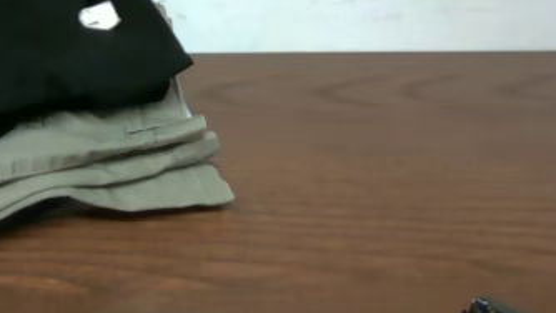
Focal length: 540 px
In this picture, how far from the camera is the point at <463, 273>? Approx. 13.9 inches.
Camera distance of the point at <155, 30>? Approx. 15.4 inches.
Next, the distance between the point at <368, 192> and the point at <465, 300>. Approx. 4.2 inches.
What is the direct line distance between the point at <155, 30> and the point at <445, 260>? Approx. 10.0 inches.
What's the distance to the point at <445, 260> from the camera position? Approx. 14.3 inches.
